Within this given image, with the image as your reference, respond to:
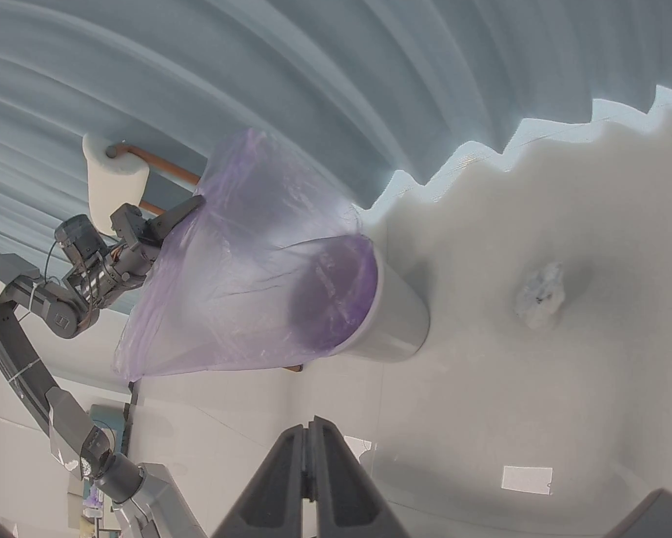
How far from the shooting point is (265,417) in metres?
0.669

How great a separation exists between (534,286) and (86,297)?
697mm

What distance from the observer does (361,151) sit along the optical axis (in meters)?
0.666

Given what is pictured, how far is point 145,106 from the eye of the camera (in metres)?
0.464

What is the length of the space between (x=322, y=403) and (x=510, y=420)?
0.403 m

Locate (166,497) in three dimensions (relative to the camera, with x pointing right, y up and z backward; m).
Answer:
(-0.297, -0.399, -0.273)

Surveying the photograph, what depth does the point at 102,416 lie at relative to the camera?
241.6cm

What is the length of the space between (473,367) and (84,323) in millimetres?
615

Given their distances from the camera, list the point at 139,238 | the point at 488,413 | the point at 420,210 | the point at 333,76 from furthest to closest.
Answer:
the point at 420,210, the point at 333,76, the point at 488,413, the point at 139,238

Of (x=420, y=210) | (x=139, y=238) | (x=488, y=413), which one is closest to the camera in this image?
(x=139, y=238)

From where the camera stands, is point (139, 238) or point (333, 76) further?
point (333, 76)

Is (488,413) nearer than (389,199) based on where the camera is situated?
Yes

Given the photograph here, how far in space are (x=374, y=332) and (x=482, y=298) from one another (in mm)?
228

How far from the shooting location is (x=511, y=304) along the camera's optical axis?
15.50 inches

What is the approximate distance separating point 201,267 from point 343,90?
46.1 centimetres

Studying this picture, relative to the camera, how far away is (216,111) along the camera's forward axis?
55.0cm

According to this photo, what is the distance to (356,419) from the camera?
0.477 metres

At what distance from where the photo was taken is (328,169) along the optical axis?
26.84 inches

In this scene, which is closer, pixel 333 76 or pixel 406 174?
pixel 333 76

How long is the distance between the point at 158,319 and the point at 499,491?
559mm

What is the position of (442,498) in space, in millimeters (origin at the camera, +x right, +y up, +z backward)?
(191, -375, -305)

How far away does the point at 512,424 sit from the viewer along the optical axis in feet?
1.008

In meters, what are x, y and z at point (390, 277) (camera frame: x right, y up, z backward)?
(0.085, -0.012, -0.386)
